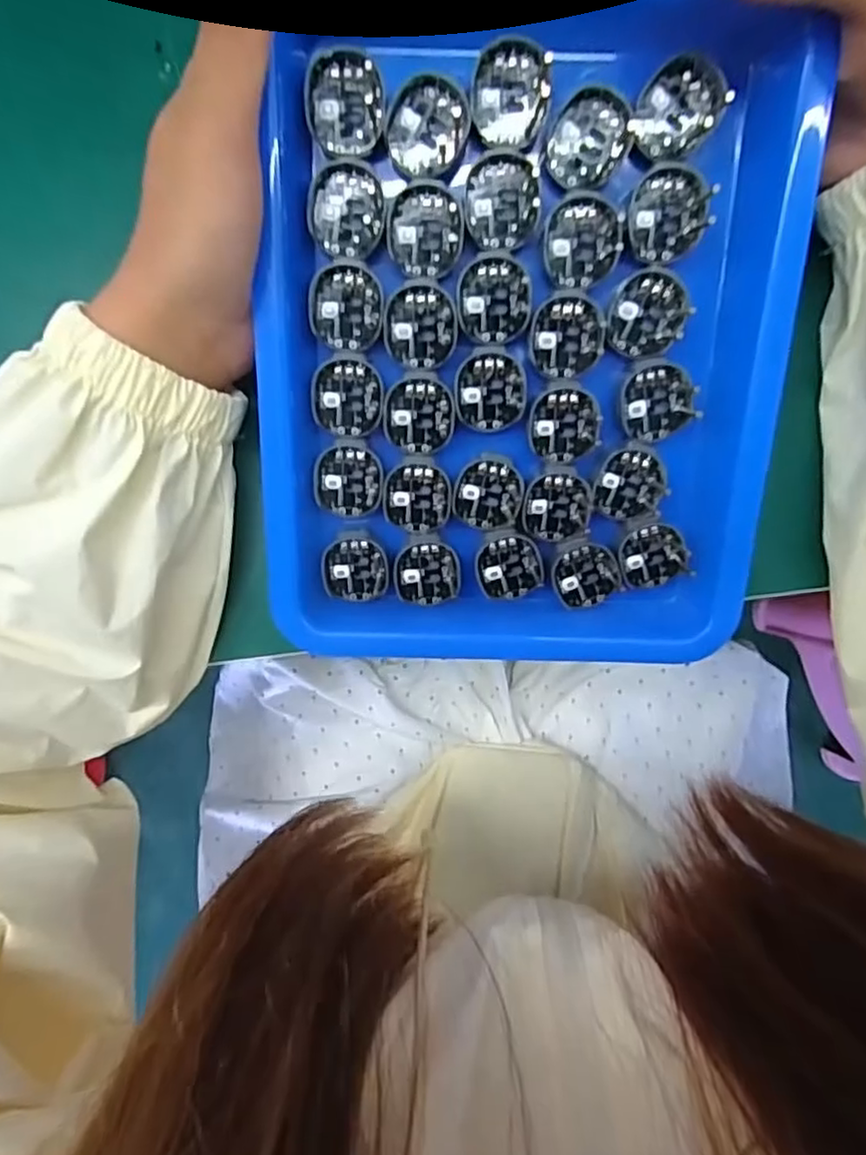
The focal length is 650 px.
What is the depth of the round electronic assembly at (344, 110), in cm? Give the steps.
Endpoints: (344, 48), (344, 159)
Physical size ~ 3.5 cm
Size in pixels = 159 - 48 = 111 px
Depth = focal length * physical size / size in pixels = 650 * 3.5 / 111 = 20.5 cm
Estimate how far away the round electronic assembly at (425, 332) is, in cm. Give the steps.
Endpoints: (420, 282), (420, 369)
Physical size ~ 3.0 cm
Size in pixels = 369 - 282 = 87 px
Depth = focal length * physical size / size in pixels = 650 * 3.0 / 87 = 22.4 cm
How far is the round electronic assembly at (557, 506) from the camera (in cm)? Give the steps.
Endpoints: (557, 469), (557, 543)
Physical size ~ 2.8 cm
Size in pixels = 543 - 469 = 74 px
Depth = focal length * physical size / size in pixels = 650 * 2.8 / 74 = 24.6 cm
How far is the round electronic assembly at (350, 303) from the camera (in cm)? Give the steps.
Endpoints: (345, 263), (345, 351)
Physical size ~ 3.0 cm
Size in pixels = 351 - 263 = 88 px
Depth = focal length * physical size / size in pixels = 650 * 3.0 / 88 = 22.2 cm
